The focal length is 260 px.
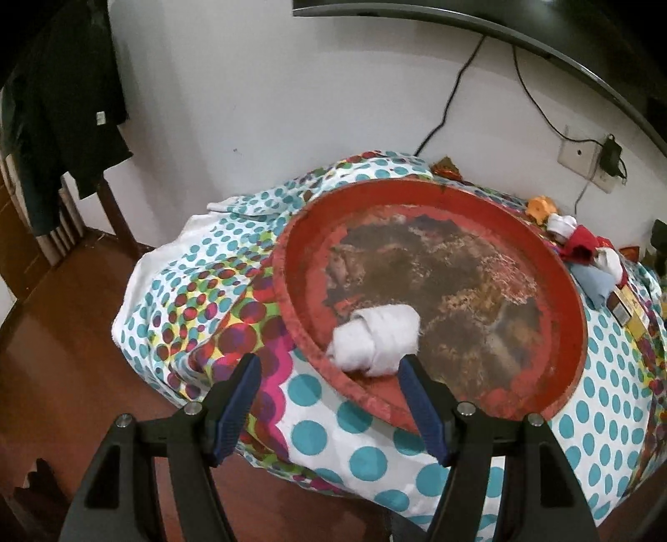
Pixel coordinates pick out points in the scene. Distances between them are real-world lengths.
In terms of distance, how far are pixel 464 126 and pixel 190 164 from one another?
0.747 meters

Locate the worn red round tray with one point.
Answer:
[579, 333]

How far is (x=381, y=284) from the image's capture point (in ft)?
0.784

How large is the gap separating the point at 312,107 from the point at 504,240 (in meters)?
0.439

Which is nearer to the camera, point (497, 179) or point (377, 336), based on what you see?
point (377, 336)

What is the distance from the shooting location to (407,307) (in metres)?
0.180

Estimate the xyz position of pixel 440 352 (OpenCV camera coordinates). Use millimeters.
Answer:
(90, 52, 188)

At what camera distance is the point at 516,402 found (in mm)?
150

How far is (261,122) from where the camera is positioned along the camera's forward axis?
0.493 m

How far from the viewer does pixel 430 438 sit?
2.83 inches

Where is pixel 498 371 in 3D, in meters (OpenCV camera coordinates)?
(0.141, 0.070, 0.172)

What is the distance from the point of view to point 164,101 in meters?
0.494

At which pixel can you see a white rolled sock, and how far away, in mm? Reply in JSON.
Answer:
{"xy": [375, 340], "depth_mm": 158}

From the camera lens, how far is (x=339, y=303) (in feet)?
0.732

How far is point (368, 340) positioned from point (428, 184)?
0.264m

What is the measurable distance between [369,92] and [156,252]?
1.803 feet

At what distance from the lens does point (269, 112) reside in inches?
18.44

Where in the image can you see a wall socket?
(583, 163)

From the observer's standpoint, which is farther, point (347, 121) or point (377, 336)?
point (347, 121)

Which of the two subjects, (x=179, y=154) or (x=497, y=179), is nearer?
(x=497, y=179)

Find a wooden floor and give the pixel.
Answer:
[62, 333]
